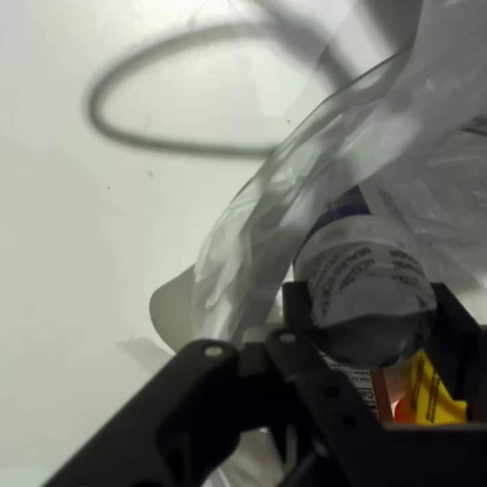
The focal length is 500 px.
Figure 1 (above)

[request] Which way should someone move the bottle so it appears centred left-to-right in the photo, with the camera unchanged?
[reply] Left.
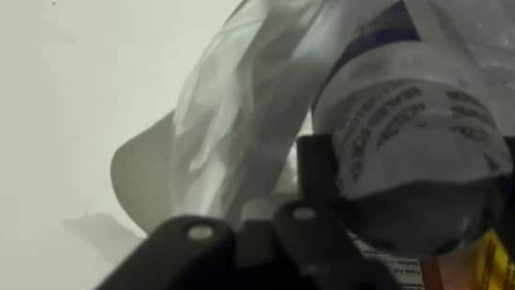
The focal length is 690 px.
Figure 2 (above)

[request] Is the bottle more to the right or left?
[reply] Right.
